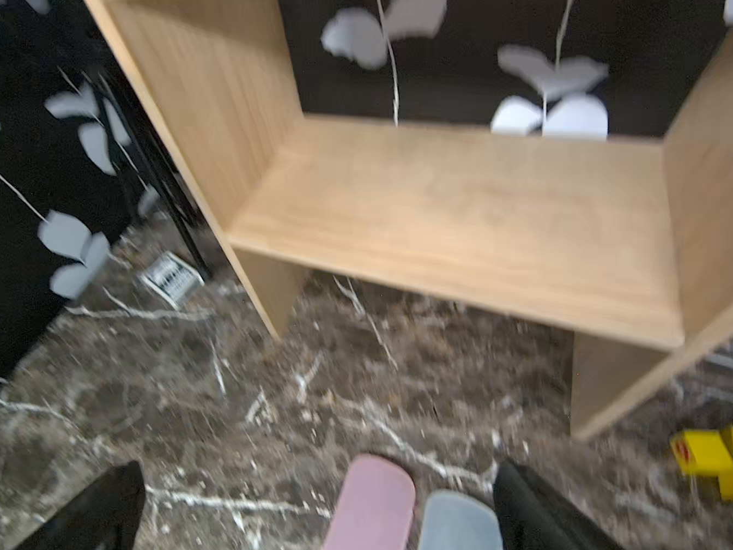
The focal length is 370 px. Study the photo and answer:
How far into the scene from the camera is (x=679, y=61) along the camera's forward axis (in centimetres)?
45.0

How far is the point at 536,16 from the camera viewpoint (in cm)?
44.6

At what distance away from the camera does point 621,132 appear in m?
0.523

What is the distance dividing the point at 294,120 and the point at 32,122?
1.505ft

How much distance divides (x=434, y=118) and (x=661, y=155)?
0.929 feet

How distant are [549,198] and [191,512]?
49.2 centimetres

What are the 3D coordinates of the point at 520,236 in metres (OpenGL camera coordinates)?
(0.126, 0.030, -0.331)

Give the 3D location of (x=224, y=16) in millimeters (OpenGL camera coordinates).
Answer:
(-123, 208, -298)

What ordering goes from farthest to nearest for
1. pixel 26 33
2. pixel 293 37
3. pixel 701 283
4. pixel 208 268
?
pixel 208 268 → pixel 293 37 → pixel 26 33 → pixel 701 283

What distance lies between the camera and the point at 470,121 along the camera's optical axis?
0.560 metres

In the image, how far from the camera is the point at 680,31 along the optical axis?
43.0cm

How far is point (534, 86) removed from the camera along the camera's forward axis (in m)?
0.504

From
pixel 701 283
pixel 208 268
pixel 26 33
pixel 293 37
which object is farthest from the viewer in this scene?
pixel 208 268

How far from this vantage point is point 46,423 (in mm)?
472

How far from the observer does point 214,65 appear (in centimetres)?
29.9

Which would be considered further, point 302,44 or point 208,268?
point 208,268

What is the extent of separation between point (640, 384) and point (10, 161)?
828 mm

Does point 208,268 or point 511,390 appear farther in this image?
point 208,268

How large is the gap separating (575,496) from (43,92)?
2.937ft

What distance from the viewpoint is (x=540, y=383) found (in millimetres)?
480

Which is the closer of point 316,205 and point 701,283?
point 701,283

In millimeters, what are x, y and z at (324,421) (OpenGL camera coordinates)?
(-56, -173, -462)

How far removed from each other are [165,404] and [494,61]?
613 mm
